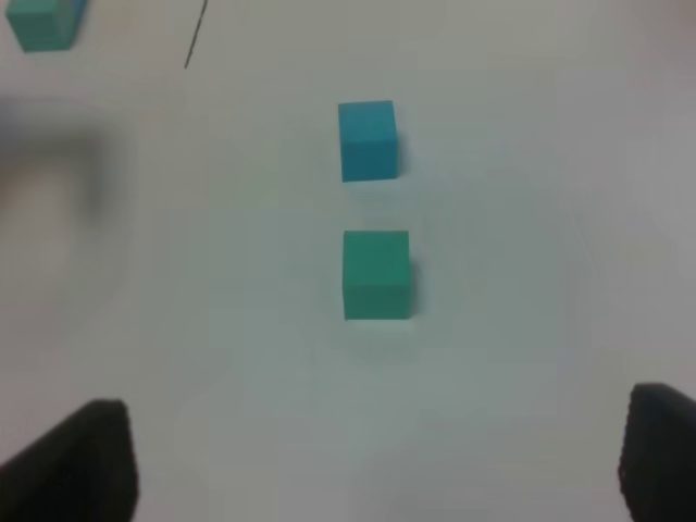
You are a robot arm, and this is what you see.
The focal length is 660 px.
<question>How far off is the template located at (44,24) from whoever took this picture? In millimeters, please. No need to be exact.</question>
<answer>572 millimeters</answer>
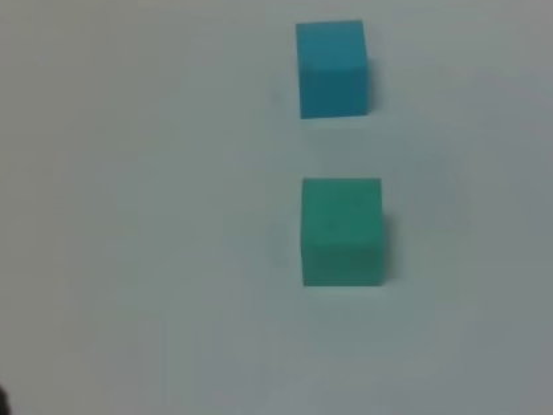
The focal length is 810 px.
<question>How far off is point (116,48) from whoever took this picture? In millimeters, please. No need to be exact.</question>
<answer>532 millimeters</answer>
